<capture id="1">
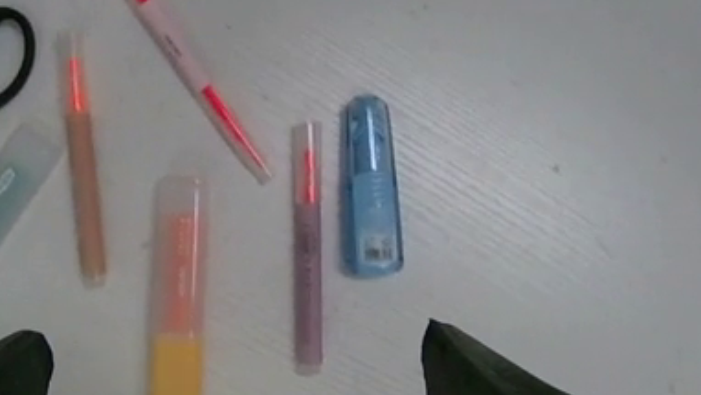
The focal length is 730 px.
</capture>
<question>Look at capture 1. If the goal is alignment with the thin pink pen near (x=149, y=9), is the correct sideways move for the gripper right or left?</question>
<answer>left</answer>
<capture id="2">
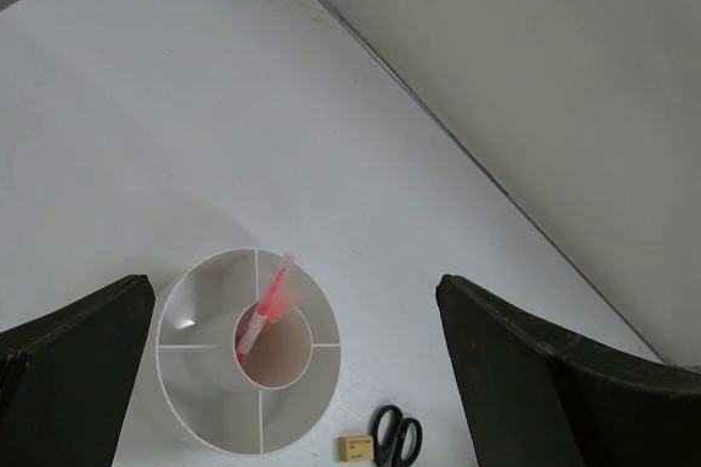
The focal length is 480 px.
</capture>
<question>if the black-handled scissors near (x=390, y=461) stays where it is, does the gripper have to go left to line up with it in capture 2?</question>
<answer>no</answer>
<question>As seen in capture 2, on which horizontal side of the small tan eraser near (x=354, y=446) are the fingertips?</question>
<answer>left</answer>
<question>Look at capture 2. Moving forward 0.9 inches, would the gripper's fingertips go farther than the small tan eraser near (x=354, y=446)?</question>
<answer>no</answer>
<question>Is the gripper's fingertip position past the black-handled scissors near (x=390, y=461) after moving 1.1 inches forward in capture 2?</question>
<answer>no</answer>
